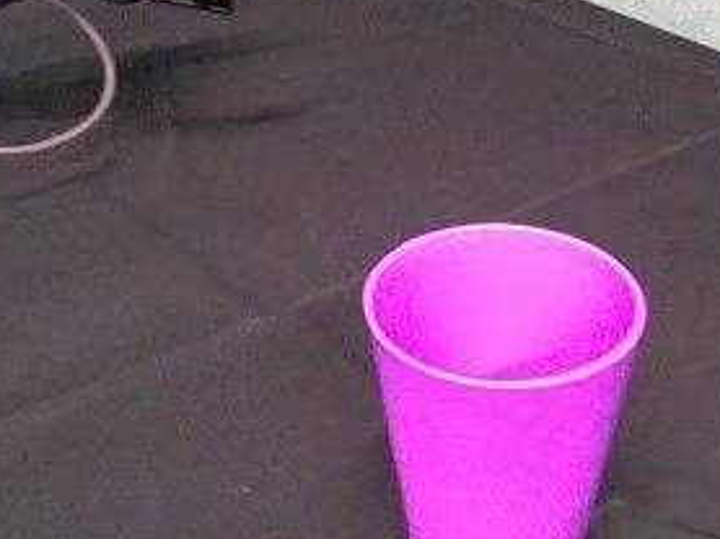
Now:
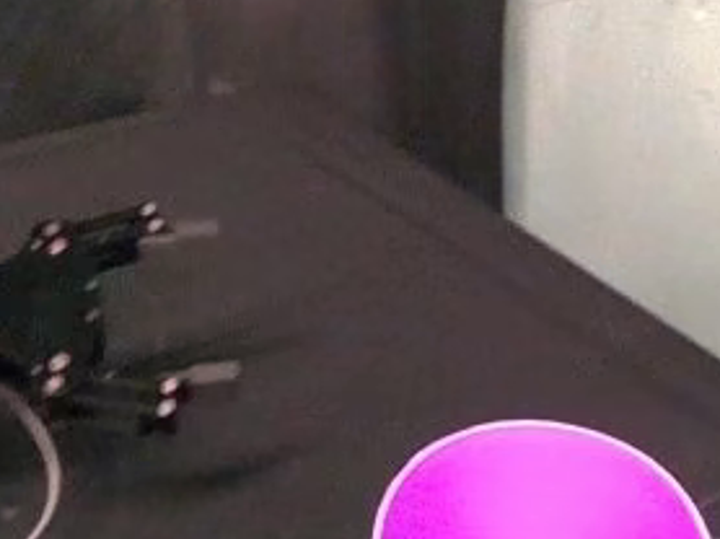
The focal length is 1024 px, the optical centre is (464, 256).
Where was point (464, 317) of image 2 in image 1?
[474, 26]
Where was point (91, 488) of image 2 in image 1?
[137, 124]
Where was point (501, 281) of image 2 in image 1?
[504, 5]
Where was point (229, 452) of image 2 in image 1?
[263, 102]
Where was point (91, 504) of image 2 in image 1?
[139, 134]
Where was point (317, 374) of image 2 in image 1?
[339, 58]
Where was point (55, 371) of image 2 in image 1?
out of view
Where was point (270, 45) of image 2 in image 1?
out of view
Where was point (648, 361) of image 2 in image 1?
[651, 51]
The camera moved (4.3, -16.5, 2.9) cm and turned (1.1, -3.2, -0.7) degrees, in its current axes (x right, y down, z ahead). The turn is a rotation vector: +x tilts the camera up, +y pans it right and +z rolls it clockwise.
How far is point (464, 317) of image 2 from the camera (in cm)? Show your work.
Same point in image 1: (474, 26)
Lens distortion: small
Without the rotation = (474, 26) rotated by (-1.1, 3.2, 0.7) degrees = (534, 47)
Disparity in y = 47 − 317 = -270 px
Pixels from centre = 47 − 256 = -209 px
Depth = (focal length × move down − pixels from centre × move ahead) / disparity = (1024 × (-16.5) − (-209) × 2.9) / (-270) = (-16896 − (-606.1)) / (-270) = -16289.9 / (-270) = 60.3 cm
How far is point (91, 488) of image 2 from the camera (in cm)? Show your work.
Same point in image 1: (137, 124)
Lens distortion: small
Without the rotation = (137, 124) rotated by (-1.1, 3.2, 0.7) degrees = (201, 142)
Disparity in y = 142 − 488 = -346 px
Pixels from centre = 142 − 256 = -114 px
Depth = (focal length × move down − pixels from centre × move ahead) / disparity = (1024 × (-16.5) − (-114) × 2.9) / (-346) = (-16896 − (-330.6)) / (-346) = -16565.4 / (-346) = 47.9 cm
